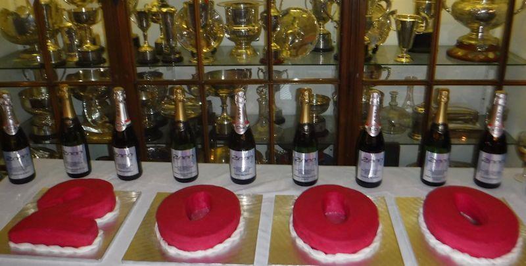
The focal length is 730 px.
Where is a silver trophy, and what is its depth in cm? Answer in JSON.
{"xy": [152, 104], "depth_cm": 295.7}
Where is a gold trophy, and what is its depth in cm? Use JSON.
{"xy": [94, 104], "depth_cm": 302.7}
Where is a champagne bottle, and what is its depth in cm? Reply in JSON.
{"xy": [371, 147], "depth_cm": 231.9}
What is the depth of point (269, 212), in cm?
223.1
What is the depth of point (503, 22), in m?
2.64
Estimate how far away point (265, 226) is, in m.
2.17
